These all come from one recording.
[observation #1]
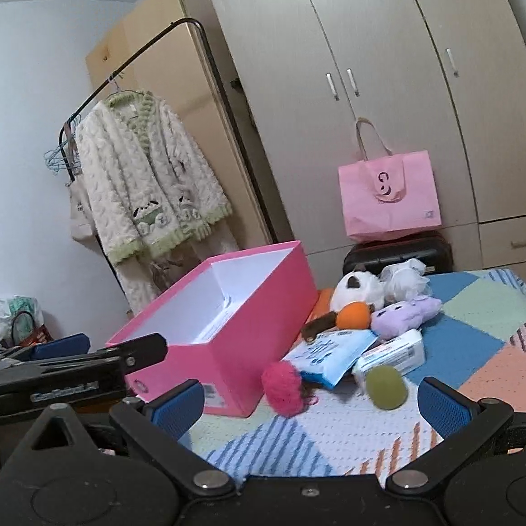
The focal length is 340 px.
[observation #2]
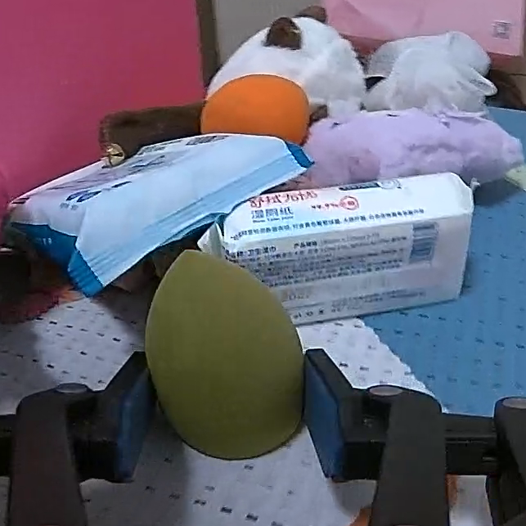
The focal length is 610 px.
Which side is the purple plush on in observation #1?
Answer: right
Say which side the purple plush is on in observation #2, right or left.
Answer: right
